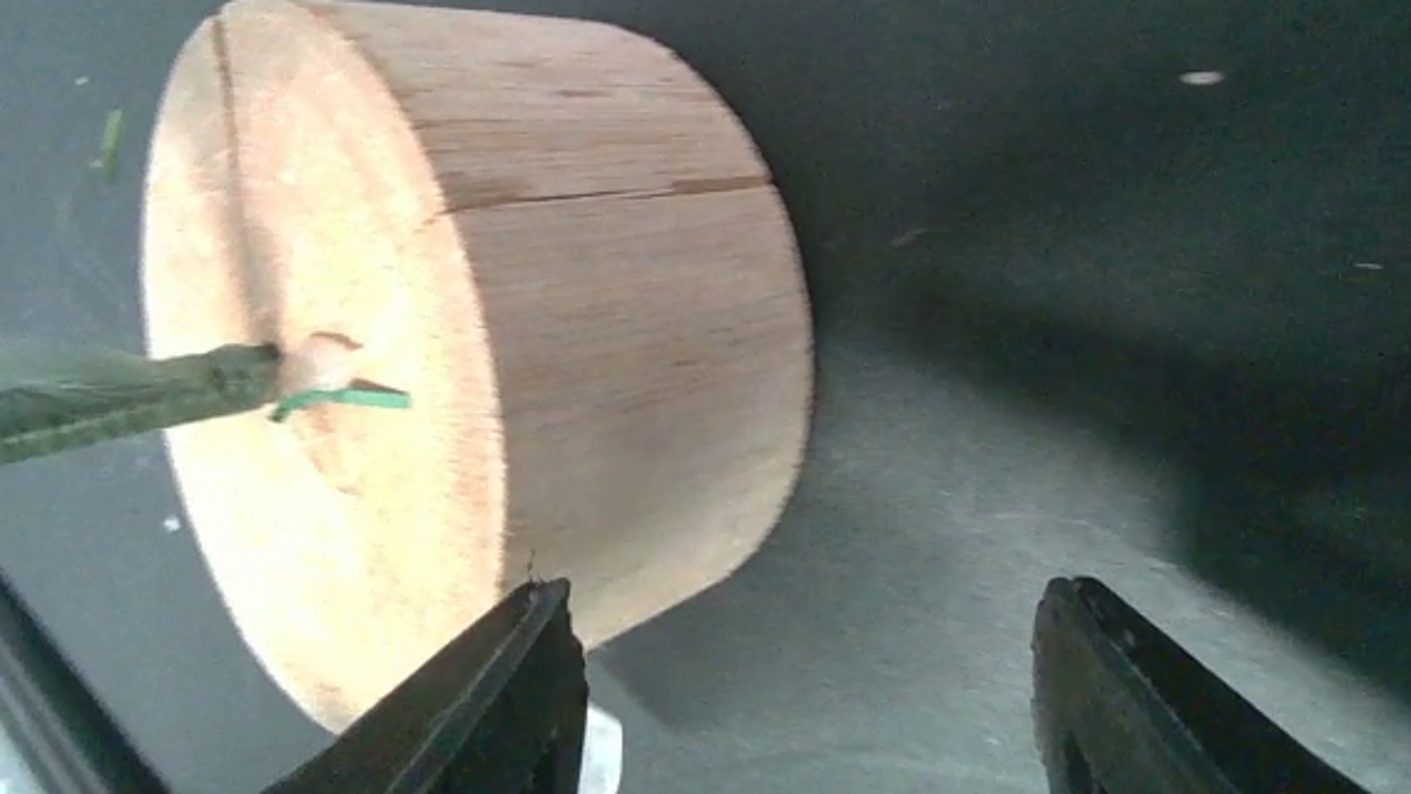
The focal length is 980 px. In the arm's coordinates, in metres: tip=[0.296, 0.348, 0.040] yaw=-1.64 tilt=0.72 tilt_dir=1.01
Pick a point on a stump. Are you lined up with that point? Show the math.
Stump: at (471, 342)
Where the gripper would land if it went straight down: (963, 536)
Error right in the image ≈ -0.027 m
Error up in the image ≈ 0.028 m
Image right, in the arm's axes = (cos(yaw), sin(yaw)) = (cos(-1.64), sin(-1.64)) = (-0.069, -0.998)
Image up, in the arm's axes = (-sin(yaw), cos(yaw)) = (0.998, -0.069)
Move = error right × image right + error up × image up = -0.027 × (-0.069, -0.998) + 0.028 × (0.998, -0.069) = (0.030, 0.025) m
Goal = tip + move = (0.296, 0.348) + (0.030, 0.025) = (0.326, 0.373) m
Length of the move = √(0.030² + 0.025²) = 0.039 m
Lined up (within 0.02 m)? 0.039 ≥ 0.02, so no
